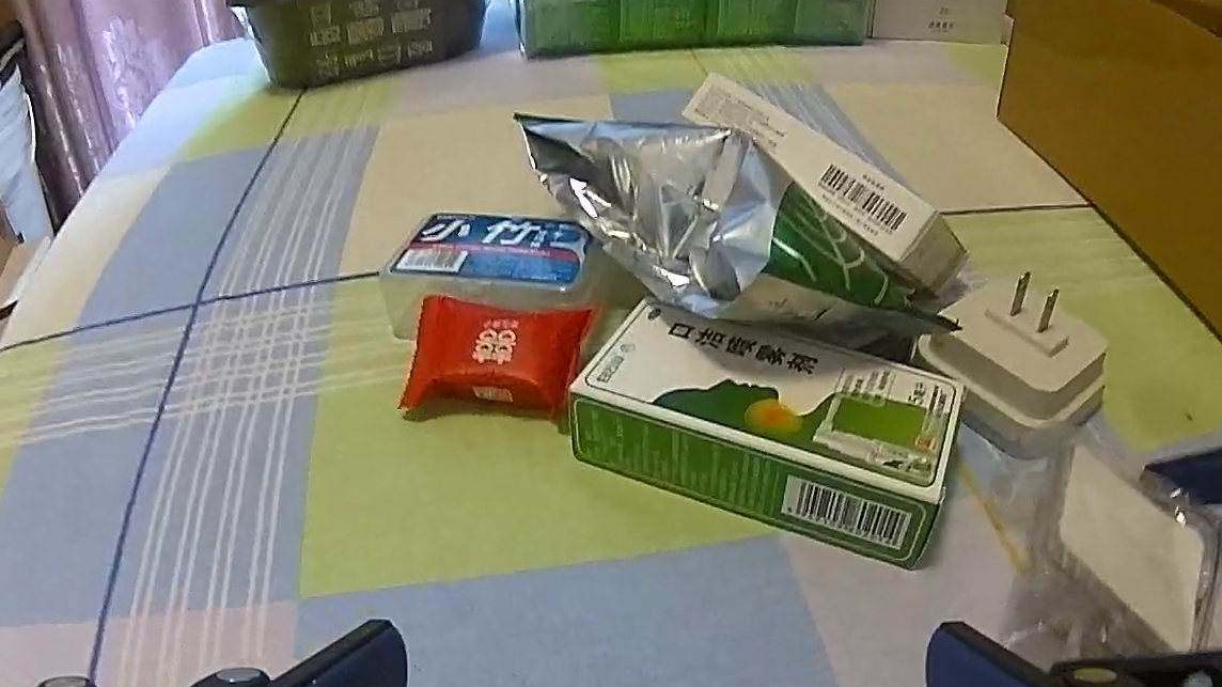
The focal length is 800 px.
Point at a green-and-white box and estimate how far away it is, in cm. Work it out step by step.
Location: (769, 425)
Edges: (589, 363), (947, 480)
Span in the image = √((947 − 589)² + (480 − 363)²) = 377 px
True span ≈ 11.3 cm
Depth = focal length × true span / span in the image = 800 × 11.3 / 377 = 24.0 cm
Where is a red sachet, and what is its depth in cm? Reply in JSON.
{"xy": [484, 353], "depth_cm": 26.7}
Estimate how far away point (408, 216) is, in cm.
37.2
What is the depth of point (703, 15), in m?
0.520
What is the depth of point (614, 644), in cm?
21.2
